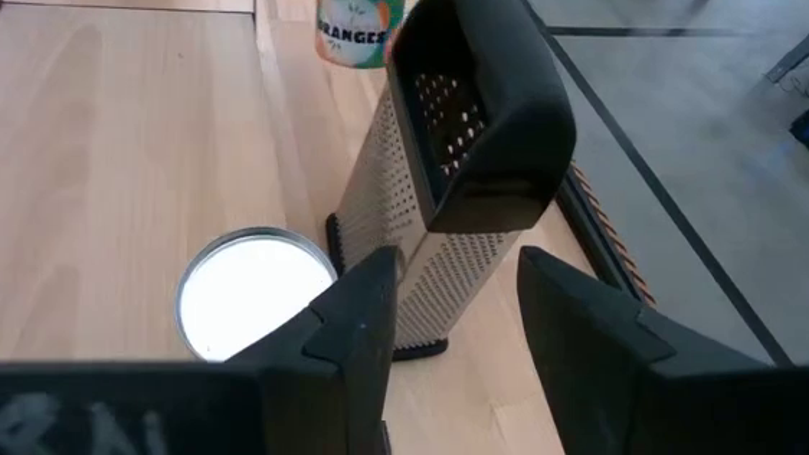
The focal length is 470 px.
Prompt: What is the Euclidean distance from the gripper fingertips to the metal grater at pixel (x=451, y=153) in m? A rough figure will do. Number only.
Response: 0.09

